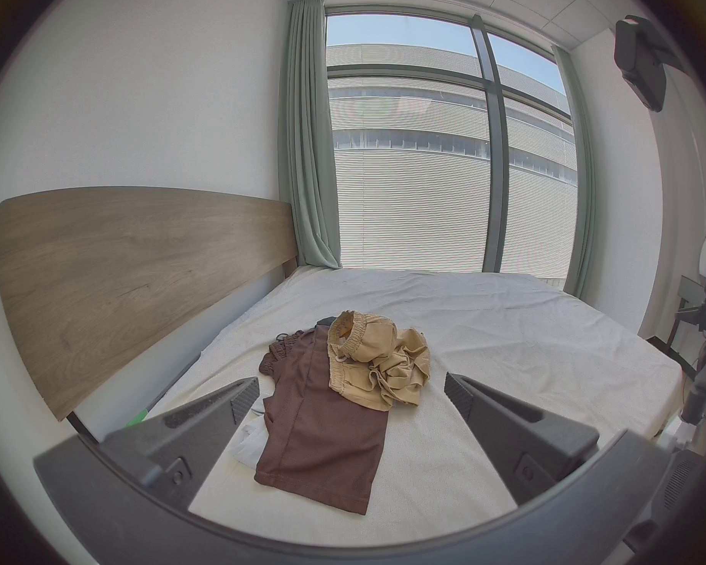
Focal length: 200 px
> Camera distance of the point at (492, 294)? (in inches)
approx. 37.8 in
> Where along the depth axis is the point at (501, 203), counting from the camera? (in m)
approx. 1.290 m
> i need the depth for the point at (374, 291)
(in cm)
approx. 101.4 cm
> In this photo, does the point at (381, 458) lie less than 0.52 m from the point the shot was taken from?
yes
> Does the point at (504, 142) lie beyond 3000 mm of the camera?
no
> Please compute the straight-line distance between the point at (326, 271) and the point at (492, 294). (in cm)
approx. 103.5 cm
